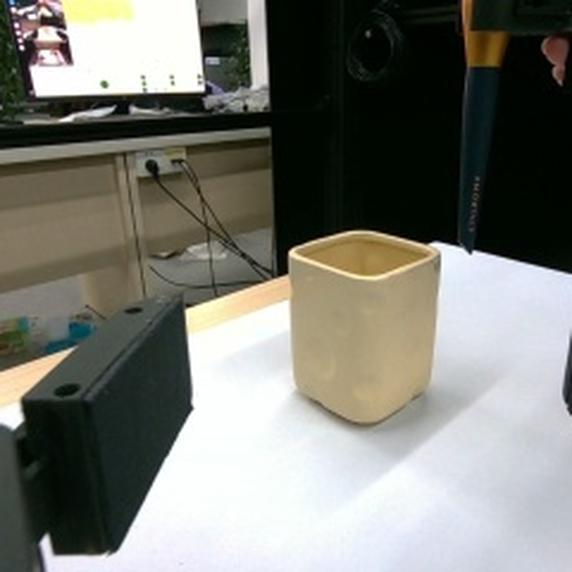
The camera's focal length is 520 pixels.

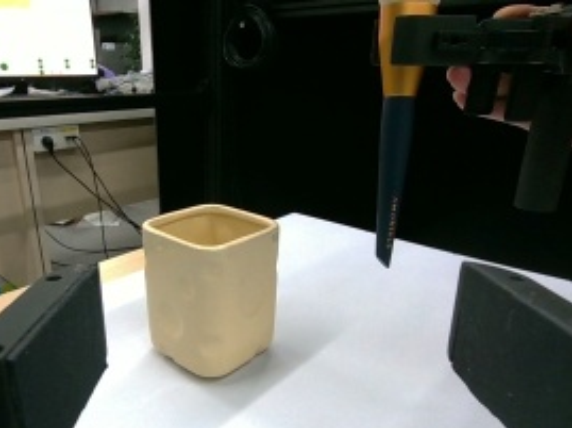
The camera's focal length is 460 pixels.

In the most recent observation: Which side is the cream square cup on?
left
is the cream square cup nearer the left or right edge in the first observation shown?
right
